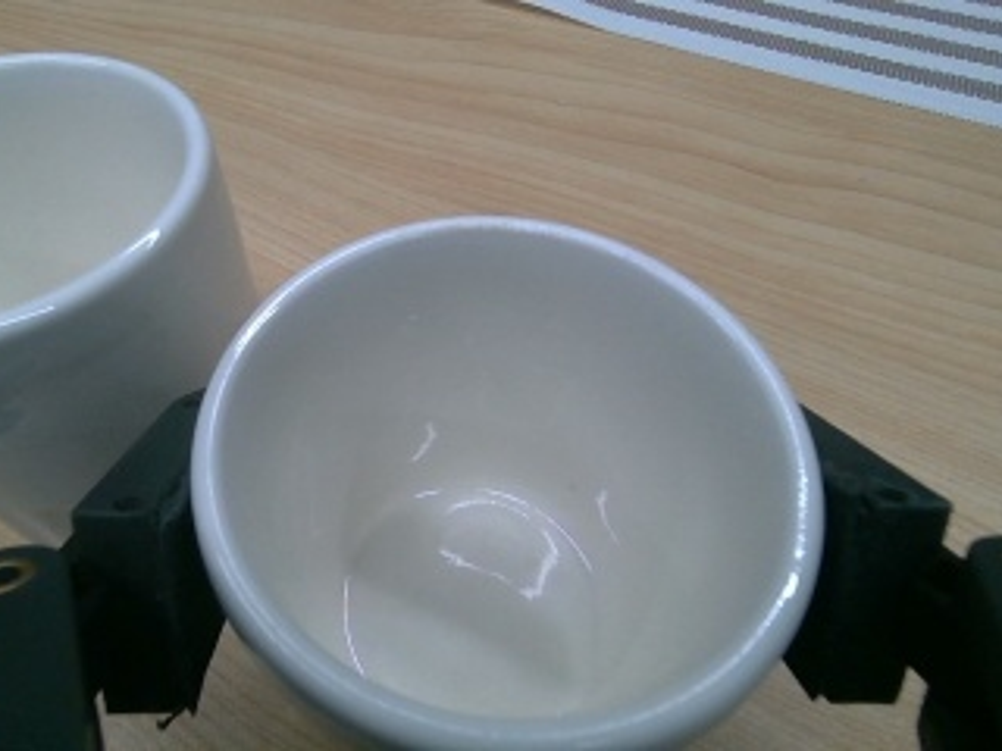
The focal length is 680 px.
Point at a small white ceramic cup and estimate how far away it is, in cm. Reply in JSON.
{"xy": [508, 480], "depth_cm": 11.3}
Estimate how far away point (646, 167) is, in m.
0.201
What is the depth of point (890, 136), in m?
0.209
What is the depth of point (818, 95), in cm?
22.2
